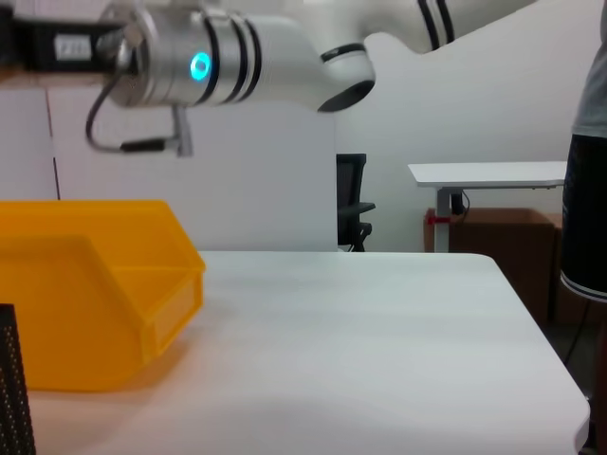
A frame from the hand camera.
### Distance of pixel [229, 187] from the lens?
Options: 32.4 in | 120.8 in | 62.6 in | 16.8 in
32.4 in

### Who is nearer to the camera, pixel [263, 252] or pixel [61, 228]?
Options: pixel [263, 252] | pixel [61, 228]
pixel [61, 228]

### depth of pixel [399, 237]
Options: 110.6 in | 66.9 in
110.6 in

